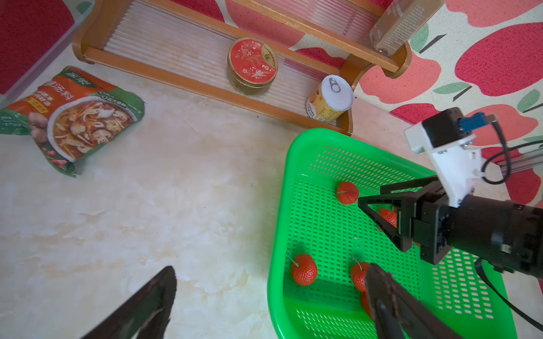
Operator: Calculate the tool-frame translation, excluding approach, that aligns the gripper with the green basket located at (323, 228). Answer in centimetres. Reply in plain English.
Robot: To line the gripper up with the green basket located at (323, 228) in its own frame, it should move 9.6 cm to the right and 15.3 cm down.
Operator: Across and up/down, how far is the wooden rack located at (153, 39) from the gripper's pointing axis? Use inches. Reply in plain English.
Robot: Aligning the claw with the wooden rack located at (153, 39) in the gripper's frame takes 8.7 in to the left and 5.0 in up.
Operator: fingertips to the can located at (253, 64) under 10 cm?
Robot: no
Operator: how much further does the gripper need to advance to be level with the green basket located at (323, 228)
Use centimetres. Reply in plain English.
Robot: The forward distance from the fingertips along the gripper's pointing direction to the green basket located at (323, 228) is 18.8 cm.
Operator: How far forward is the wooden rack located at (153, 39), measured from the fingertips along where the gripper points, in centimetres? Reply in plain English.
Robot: In the gripper's forward direction, the gap from the tips to the wooden rack located at (153, 39) measures 36.7 cm.
